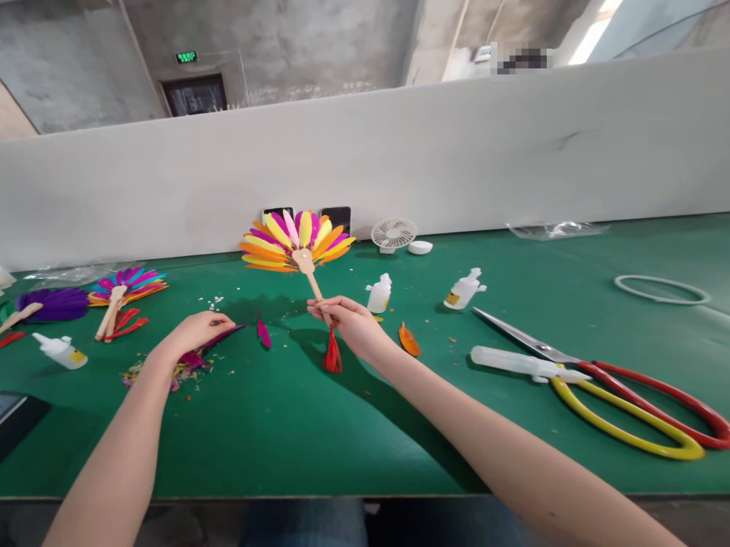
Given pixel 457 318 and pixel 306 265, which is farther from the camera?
pixel 457 318

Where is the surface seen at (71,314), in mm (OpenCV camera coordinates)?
(-596, 119, 329)

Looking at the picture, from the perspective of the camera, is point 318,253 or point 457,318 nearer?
point 318,253

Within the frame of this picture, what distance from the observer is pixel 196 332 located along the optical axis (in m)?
0.279

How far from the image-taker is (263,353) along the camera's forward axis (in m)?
0.344

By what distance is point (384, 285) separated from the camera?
437mm

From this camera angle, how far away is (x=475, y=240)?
31.90 inches

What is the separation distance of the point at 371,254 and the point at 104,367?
25.66 inches

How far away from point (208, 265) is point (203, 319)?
12.57 inches

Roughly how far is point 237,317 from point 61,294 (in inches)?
18.22

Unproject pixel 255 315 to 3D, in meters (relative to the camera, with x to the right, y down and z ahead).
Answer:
(-0.191, 0.103, 0.418)

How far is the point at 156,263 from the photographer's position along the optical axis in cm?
53.7

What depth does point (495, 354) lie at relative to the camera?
0.396 metres

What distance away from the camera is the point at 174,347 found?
241 mm

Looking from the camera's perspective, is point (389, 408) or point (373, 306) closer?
point (389, 408)

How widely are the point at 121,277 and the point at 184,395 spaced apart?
40.5 cm

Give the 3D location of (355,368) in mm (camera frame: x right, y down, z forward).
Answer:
(-13, 171, 355)

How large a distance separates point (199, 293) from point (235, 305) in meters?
0.106

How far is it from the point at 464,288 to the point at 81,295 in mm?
788

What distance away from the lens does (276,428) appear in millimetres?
254

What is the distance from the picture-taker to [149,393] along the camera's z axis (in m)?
0.199
